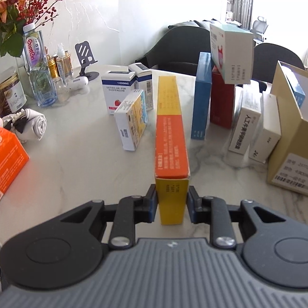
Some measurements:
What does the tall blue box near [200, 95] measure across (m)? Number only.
0.023

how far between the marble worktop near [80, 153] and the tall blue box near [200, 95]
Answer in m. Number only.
0.214

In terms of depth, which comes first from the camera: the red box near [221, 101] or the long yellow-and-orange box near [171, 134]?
long yellow-and-orange box

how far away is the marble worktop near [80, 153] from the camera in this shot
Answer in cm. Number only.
27.4

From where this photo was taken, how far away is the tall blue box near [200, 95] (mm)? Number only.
246

